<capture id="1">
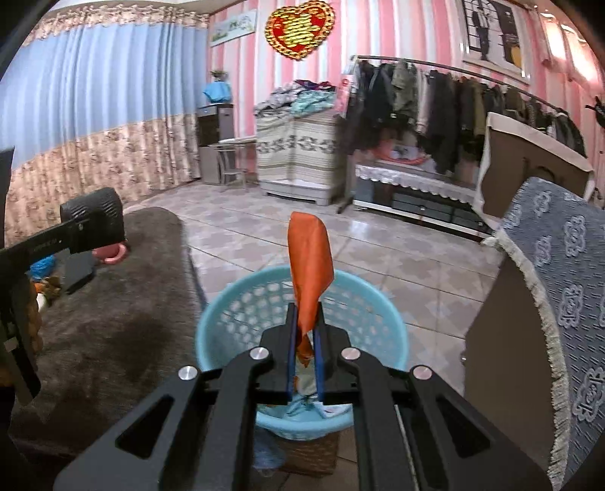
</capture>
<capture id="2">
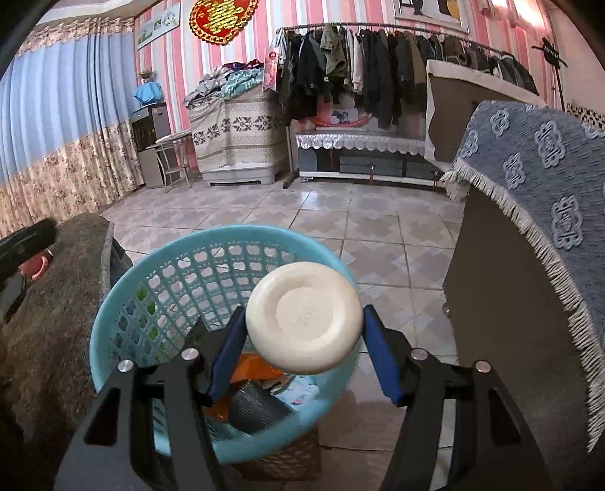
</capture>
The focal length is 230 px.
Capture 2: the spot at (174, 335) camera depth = 10 inches
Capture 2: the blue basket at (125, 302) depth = 8 inches
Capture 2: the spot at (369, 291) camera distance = 34 inches
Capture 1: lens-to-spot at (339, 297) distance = 14 inches
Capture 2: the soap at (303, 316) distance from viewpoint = 4 inches
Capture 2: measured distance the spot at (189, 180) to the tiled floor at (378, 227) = 84 inches
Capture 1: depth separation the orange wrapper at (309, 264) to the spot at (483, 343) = 16 inches
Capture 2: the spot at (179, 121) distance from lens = 85 inches
